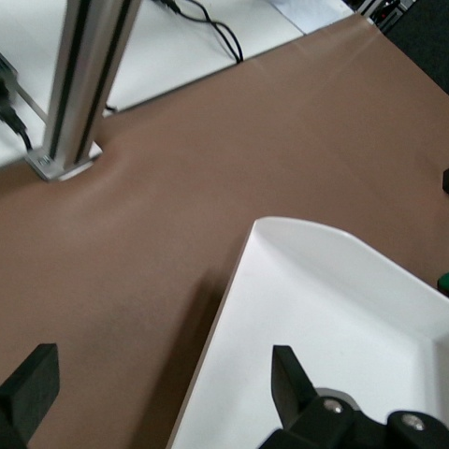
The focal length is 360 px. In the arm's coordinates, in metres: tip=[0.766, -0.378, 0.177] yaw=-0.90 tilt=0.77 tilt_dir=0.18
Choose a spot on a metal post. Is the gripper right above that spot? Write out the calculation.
Metal post: at (79, 94)
Going straight down, the gripper lands at: (87, 411)
Gap right in the image ≈ -0.063 m
Gap up in the image ≈ 0.235 m
Image right, in the arm's axes = (cos(yaw), sin(yaw)) = (cos(-0.90), sin(-0.90)) = (0.622, -0.783)
Image up, in the arm's axes = (-sin(yaw), cos(yaw)) = (0.783, 0.622)
Move = gap right × image right + gap up × image up = -0.063 × (0.622, -0.783) + 0.235 × (0.783, 0.622) = (0.145, 0.195) m
New position = tip + move = (0.766, -0.378) + (0.145, 0.195) = (0.911, -0.183) m
Length of the move = √(0.145² + 0.195²) = 0.243 m
Lined up (within 0.02 m)? 0.243 ≥ 0.02, so no
